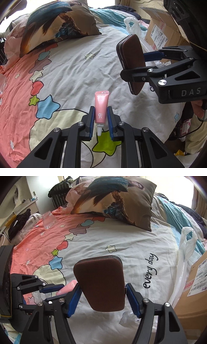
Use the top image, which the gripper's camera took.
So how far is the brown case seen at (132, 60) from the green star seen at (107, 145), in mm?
141 millimetres
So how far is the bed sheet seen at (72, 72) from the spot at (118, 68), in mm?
118 millimetres
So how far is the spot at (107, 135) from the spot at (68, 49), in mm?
291 millimetres
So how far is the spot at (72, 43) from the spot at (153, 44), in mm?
346 millimetres
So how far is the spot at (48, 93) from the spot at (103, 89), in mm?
128 millimetres
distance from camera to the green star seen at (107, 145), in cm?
11.3 centimetres
